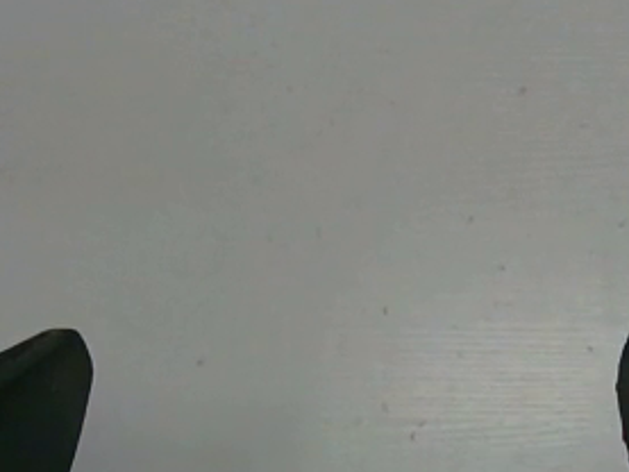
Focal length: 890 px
I'd like the distance from the camera to the point at <559, 71>. Measure in inches. -> 17.1
Along the viewing direction, how far away is the point at <332, 348> (inches)? -> 15.8
Range to the point at <46, 346> (inches)? -> 5.5
Estimate the camera's range to the point at <62, 60>. Measure in inches. -> 16.6
Is the point at <287, 448> in excess of 9 in from the lens? (Y/N) -> Y
Depth to the point at <280, 293>, please. Measure in inches. -> 16.0
